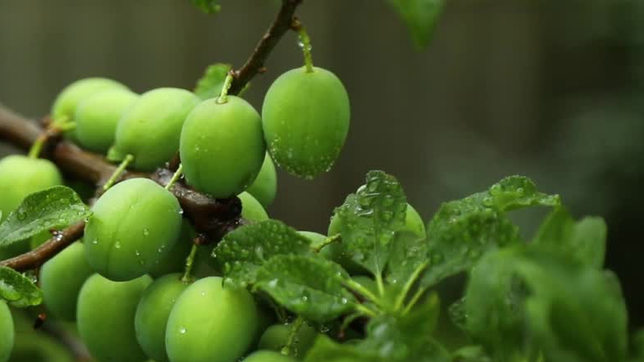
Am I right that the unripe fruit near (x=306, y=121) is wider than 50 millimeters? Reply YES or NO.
NO
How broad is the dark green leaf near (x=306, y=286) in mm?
19 millimeters
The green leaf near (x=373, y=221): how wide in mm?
23 millimeters
